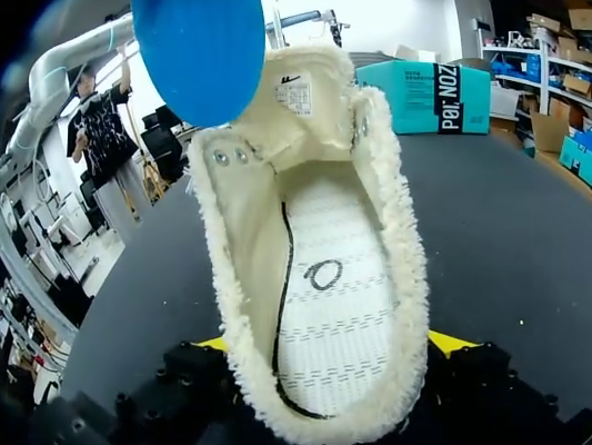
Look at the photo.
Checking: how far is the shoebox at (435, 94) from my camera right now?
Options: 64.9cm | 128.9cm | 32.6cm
32.6cm
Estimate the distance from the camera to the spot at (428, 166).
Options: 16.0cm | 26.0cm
26.0cm
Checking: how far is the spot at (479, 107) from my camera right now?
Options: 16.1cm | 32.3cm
32.3cm
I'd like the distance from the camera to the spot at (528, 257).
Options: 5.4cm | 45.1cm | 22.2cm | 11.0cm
11.0cm
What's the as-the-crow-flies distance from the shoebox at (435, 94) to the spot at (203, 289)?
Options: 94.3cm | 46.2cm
46.2cm
